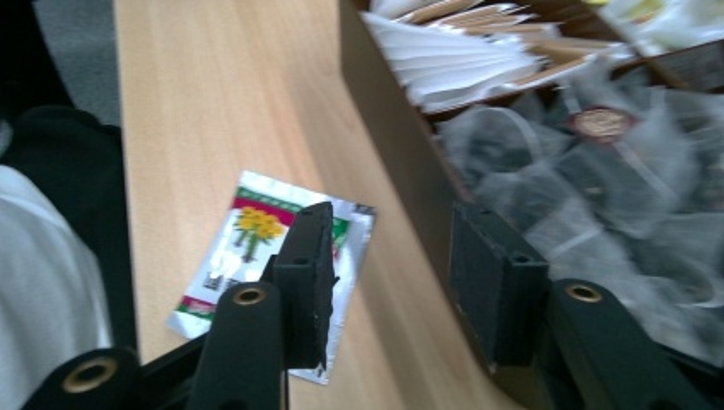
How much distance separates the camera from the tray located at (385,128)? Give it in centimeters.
Roughly 18.1 centimeters.
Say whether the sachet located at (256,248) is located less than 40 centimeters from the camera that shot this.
Yes.
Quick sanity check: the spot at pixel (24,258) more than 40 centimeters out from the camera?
No.
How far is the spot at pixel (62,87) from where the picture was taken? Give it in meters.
Roughly 0.352 meters.
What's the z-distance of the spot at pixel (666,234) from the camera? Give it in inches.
Roughly 5.0 inches.
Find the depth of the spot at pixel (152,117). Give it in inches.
Roughly 8.6 inches.
